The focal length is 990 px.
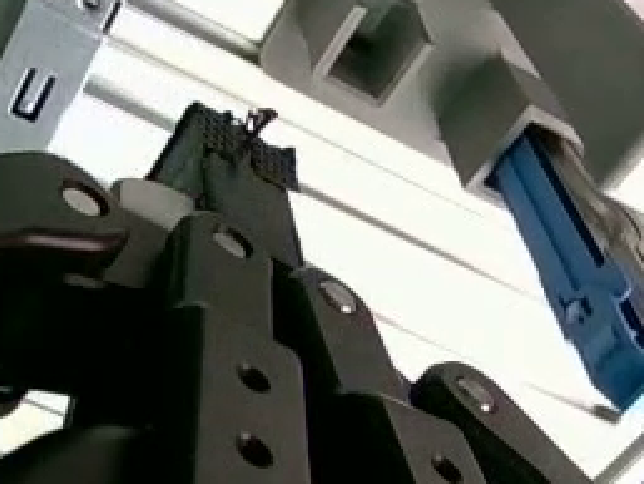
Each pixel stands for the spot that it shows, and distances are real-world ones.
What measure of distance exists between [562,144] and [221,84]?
12.3 centimetres

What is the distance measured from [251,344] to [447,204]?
31.7 cm

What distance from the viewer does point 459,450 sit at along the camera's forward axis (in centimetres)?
10.4

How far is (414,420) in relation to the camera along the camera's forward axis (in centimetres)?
10.4

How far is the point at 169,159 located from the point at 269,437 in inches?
3.14

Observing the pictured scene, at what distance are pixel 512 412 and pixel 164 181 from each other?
65mm

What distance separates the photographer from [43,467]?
80mm

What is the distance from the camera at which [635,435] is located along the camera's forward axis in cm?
48.8

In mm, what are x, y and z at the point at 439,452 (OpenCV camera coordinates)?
(11, 21, 100)

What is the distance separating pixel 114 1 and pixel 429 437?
11.0 centimetres

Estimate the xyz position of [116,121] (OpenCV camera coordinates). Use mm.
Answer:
(-80, -47, 378)

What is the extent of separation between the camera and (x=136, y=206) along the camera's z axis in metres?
0.131

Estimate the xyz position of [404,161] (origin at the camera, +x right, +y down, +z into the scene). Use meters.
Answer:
(0.031, -0.031, 0.398)

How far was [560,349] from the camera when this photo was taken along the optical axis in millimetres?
457

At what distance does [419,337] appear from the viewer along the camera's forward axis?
0.447m

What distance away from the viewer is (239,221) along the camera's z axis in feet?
0.444

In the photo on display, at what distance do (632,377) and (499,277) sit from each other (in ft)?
0.586

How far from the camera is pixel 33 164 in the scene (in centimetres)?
11.4
